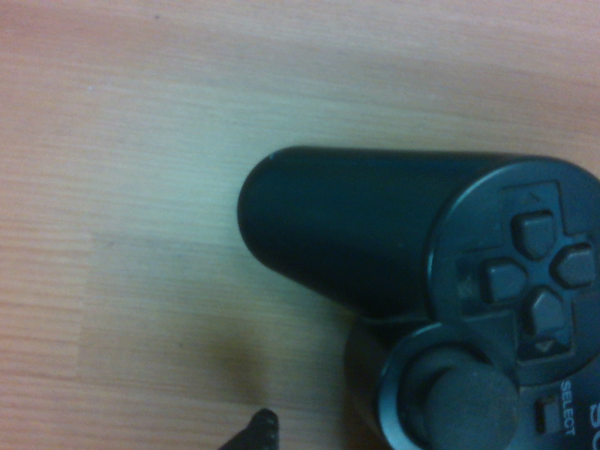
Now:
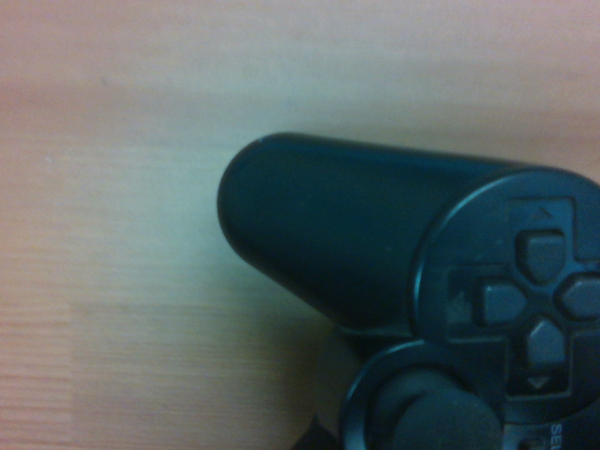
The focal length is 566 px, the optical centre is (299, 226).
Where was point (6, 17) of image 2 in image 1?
out of view
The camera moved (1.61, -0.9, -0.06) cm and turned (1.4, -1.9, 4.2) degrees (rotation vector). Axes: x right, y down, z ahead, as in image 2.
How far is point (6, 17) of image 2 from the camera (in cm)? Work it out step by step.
Same point in image 1: out of view, so can't triangulate
Depth by eye ≈ 12.8 cm
